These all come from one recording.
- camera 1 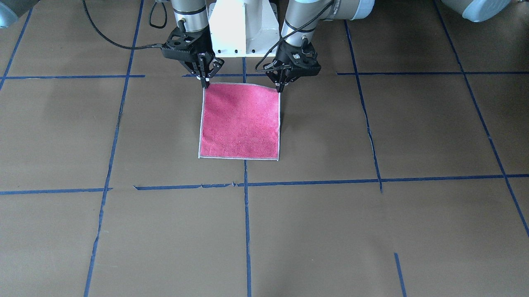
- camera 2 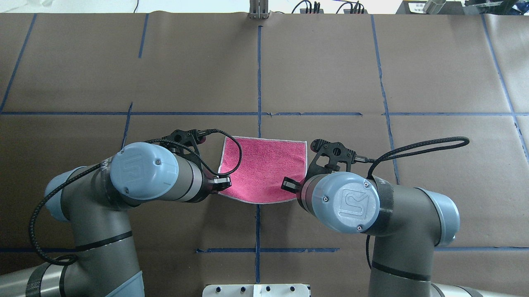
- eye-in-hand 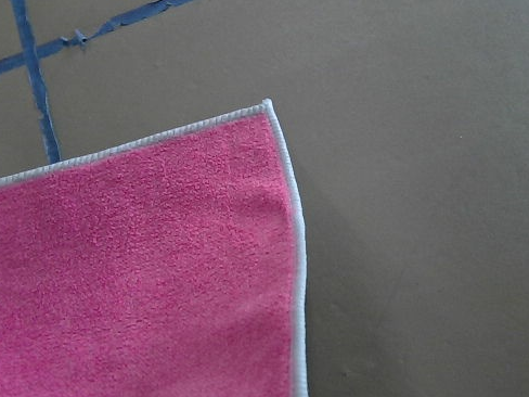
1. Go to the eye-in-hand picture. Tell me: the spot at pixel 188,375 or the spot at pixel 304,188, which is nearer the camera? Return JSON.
{"value": "spot at pixel 188,375"}
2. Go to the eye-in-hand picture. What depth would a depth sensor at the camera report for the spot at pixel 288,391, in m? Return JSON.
{"value_m": 0.226}
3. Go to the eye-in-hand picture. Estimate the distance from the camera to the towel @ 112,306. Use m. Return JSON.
{"value_m": 0.283}
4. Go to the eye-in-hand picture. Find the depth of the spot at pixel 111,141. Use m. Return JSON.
{"value_m": 0.319}
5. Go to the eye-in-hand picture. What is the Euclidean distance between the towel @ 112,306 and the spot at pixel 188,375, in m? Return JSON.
{"value_m": 0.062}
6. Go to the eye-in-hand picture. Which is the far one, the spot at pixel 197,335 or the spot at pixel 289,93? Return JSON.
{"value": "spot at pixel 289,93"}
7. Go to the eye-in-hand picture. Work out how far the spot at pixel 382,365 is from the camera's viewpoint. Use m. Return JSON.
{"value_m": 0.269}
